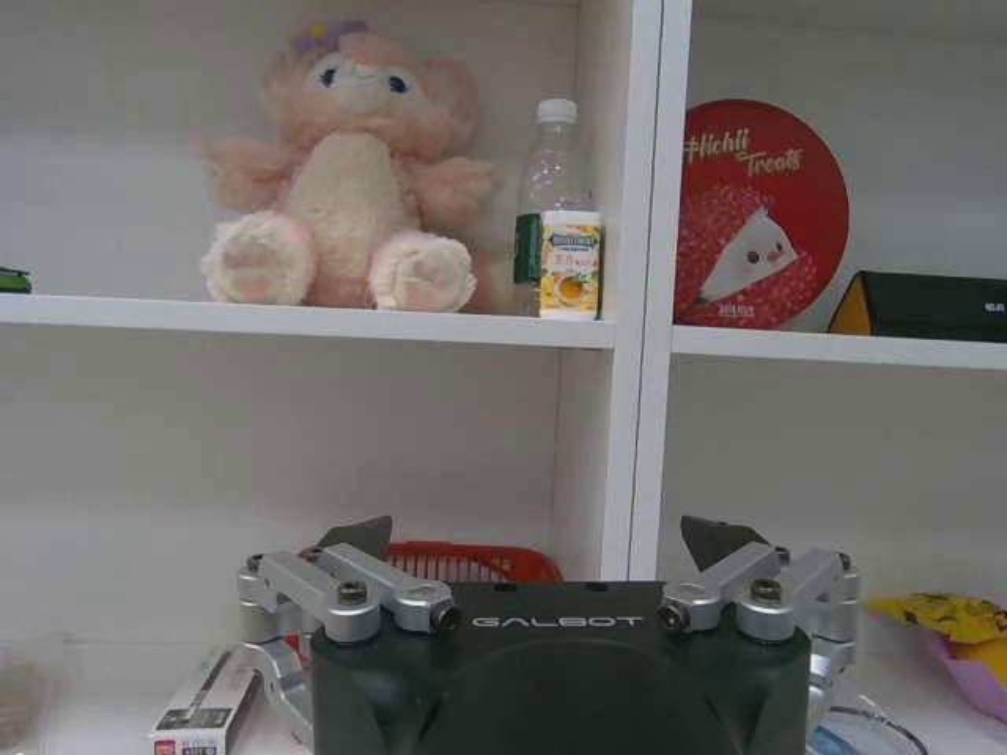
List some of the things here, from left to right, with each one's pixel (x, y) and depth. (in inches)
- white box: [206, 713]; 19.3 in
- pink plush toy: [364, 169]; 19.9 in
- red plastic basket: [447, 562]; 25.3 in
- green object: [527, 238]; 19.4 in
- clear plastic bottle: [553, 175]; 19.4 in
- black box: [959, 309]; 22.5 in
- yellow snack bag: [963, 620]; 23.6 in
- purple plastic bowl: [973, 678]; 22.4 in

